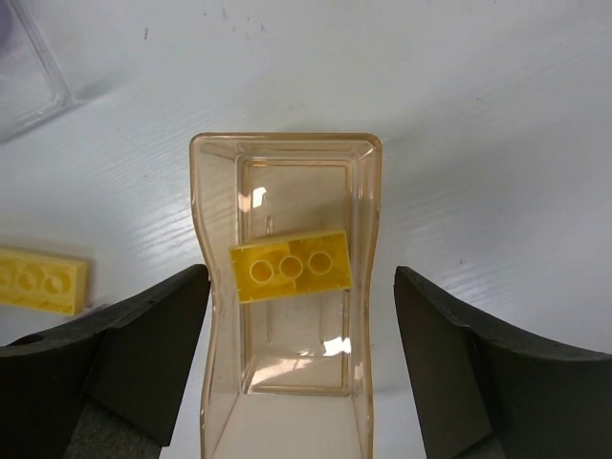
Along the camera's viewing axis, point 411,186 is 21.8 cm out.
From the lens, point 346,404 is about 22.9 cm away.
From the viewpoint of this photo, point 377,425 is 23.7 cm away.
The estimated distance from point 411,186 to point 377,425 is 15.1 cm.
